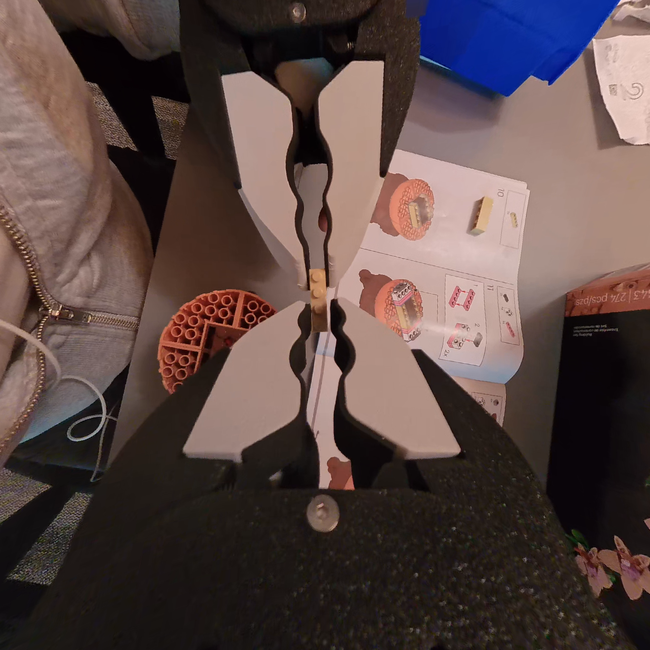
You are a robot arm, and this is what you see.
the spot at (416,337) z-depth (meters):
0.231
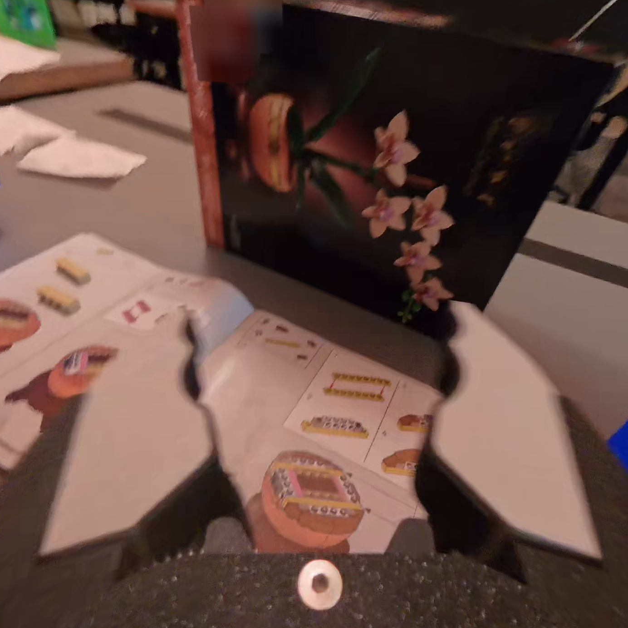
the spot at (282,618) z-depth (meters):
0.044
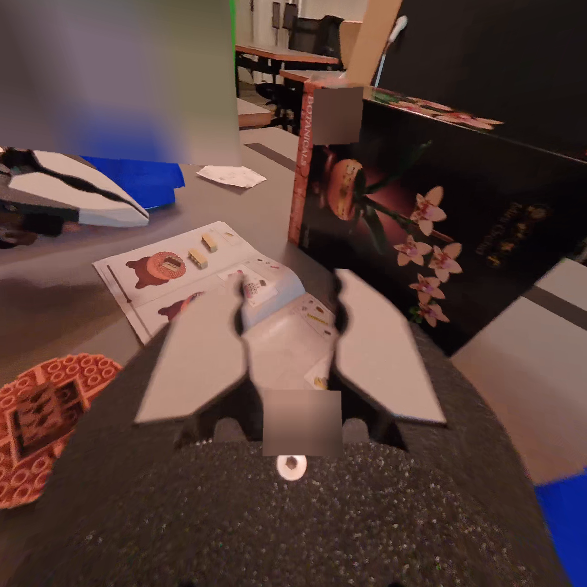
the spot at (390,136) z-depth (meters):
0.209
